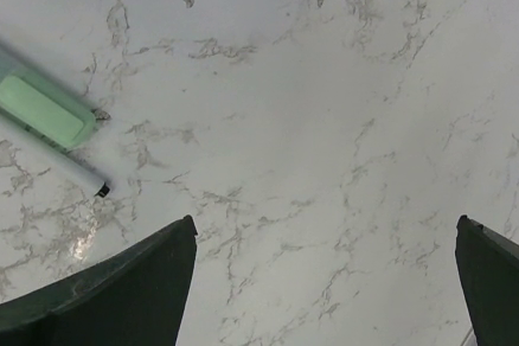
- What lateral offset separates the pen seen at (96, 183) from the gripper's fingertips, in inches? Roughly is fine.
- 5 in left
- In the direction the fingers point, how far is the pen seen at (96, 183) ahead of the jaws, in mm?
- 83 mm
